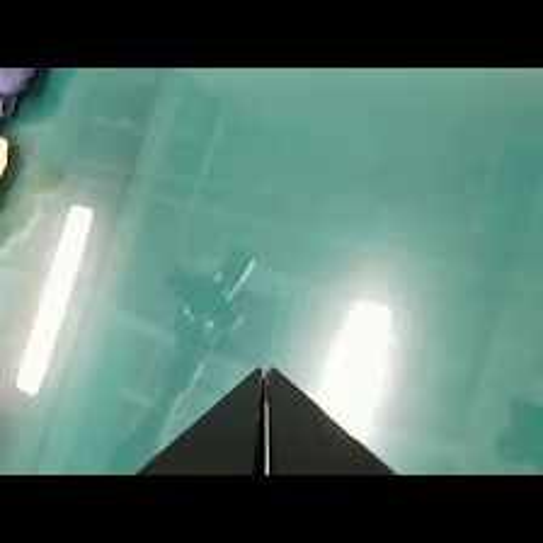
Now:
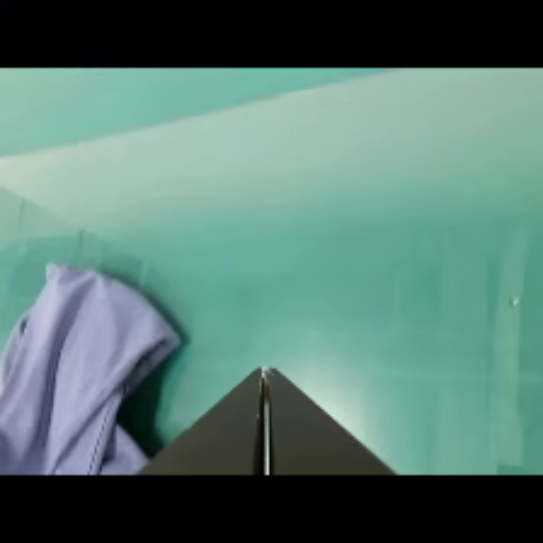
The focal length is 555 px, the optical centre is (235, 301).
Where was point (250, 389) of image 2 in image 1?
on the gripper
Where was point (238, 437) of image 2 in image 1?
on the gripper
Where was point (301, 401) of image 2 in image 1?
on the gripper
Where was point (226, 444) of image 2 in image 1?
on the gripper
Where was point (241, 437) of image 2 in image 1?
on the gripper
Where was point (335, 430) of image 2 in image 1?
on the gripper
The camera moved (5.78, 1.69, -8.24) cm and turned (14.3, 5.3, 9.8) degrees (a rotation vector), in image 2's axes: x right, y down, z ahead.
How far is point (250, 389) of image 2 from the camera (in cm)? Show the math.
Same point in image 1: it moves with the camera, so can't triangulate
Estimated depth ≈ 15.0 cm
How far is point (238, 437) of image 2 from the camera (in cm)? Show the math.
Same point in image 1: it moves with the camera, so can't triangulate
Estimated depth ≈ 12.0 cm
